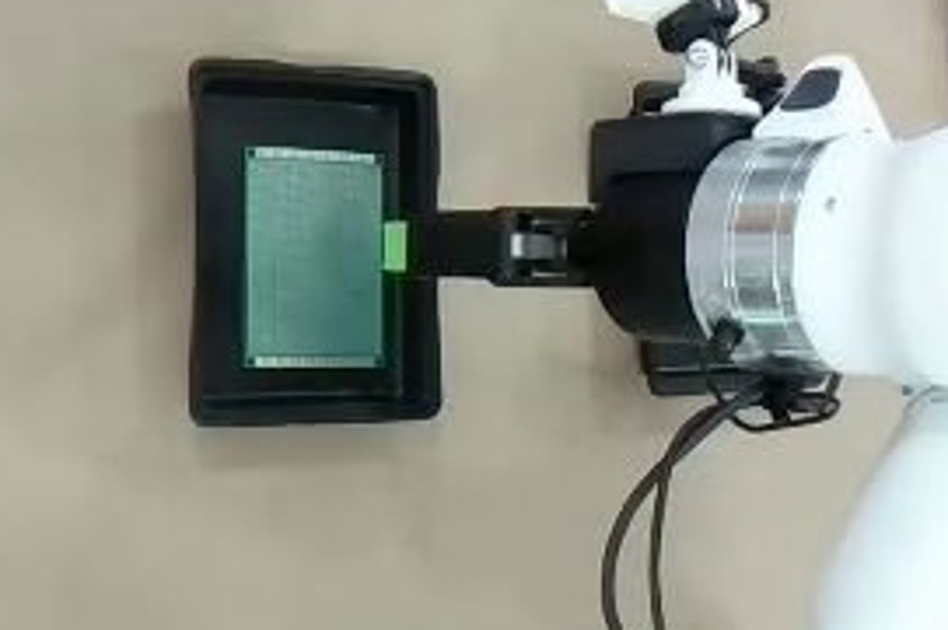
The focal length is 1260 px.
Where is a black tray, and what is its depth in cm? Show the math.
Location: (295, 348)
Edges: (314, 68), (314, 421)
Apparent span = 421 - 68 = 353 px
True span ~ 19.0 cm
Distance = focal length * true span / apparent span = 1260 * 19.0 / 353 = 67.8 cm
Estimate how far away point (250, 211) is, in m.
0.66
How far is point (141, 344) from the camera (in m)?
0.65
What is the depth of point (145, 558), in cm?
65.5
